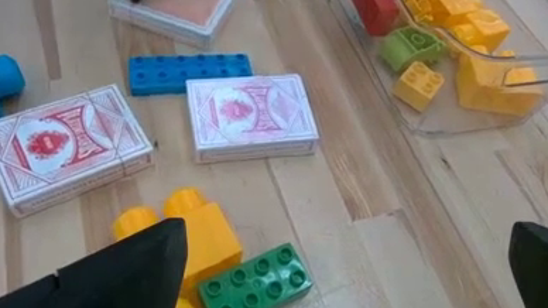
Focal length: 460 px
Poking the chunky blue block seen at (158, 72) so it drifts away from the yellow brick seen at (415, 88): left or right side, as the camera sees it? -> Right.
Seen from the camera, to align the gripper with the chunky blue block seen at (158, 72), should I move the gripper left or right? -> Left.
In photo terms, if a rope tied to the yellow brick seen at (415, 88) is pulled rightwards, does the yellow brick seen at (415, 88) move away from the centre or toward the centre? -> Away from the centre.
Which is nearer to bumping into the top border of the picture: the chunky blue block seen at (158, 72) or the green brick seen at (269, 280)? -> The chunky blue block.
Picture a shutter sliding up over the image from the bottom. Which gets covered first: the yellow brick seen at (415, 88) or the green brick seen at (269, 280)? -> The green brick.
